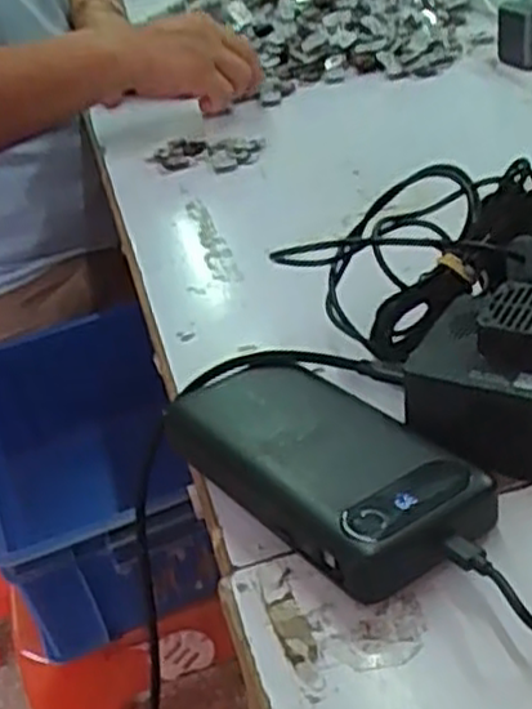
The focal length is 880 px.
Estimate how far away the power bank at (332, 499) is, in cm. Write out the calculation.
Opposite edges: (218, 380), (442, 561)
True span ≈ 12.3 cm
Apparent span = √((442 − 218)² + (561 − 380)²) = 288 px
Distance = focal length × true span ÷ apparent span = 880 × 12.3 ÷ 288 = 37.6 cm
